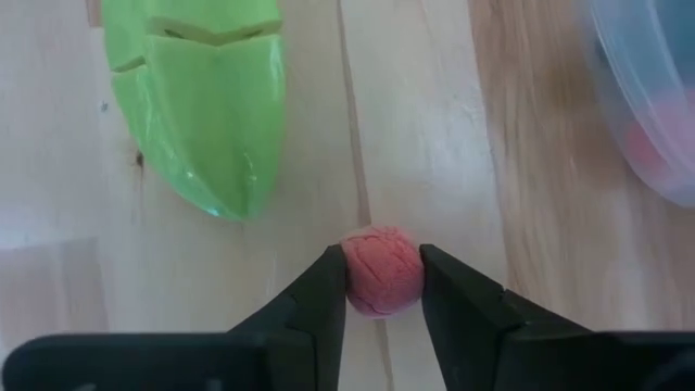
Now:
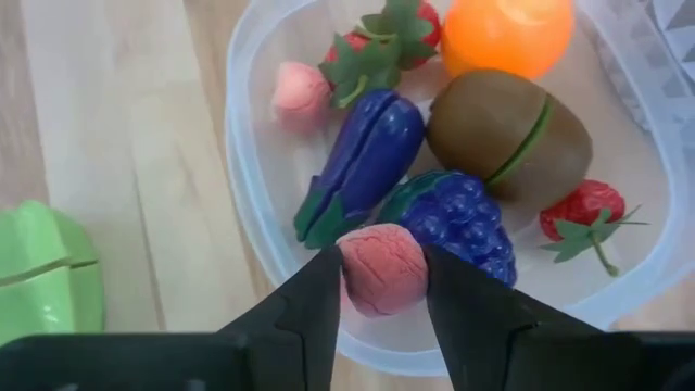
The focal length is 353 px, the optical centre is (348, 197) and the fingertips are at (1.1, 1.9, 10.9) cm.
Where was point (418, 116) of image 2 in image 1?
out of view
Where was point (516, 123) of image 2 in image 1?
out of view
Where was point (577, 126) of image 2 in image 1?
out of view
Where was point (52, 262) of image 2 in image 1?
[263, 22]
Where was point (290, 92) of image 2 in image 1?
out of view
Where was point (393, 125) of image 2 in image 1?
out of view
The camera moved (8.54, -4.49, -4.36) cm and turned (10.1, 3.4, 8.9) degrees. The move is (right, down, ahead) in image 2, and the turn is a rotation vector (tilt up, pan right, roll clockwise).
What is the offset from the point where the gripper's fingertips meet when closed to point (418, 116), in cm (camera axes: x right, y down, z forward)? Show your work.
Match in image 1: out of view, so can't triangulate
Estimated depth ≈ 14.3 cm
Right of the camera = (x - centre x) · depth / focal length = (418 - 348) · 14.3 / 353 = 2.8 cm
Down from the camera = (y - centre y) · depth / focal length = (116 - 197) · 14.3 / 353 = -3.3 cm
From the fingertips = (right, down, depth) - fingertips = (2.8, -3.3, 14.3) - (1.1, 1.9, 10.9) = (1.7, -5.2, 3.4) cm
Is that point where the fingertips would close? no
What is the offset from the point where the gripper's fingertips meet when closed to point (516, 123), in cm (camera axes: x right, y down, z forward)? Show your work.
Match in image 1: out of view, so can't triangulate
Estimated depth ≈ 13.0 cm
Right of the camera = (x - centre x) · depth / focal length = (516 - 348) · 13.0 / 353 = 6.2 cm
Down from the camera = (y - centre y) · depth / focal length = (123 - 197) · 13.0 / 353 = -2.7 cm
From the fingertips = (right, down, depth) - fingertips = (6.2, -2.7, 13.0) - (1.1, 1.9, 10.9) = (5.1, -4.6, 2.1) cm
Is that point where the fingertips would close? no
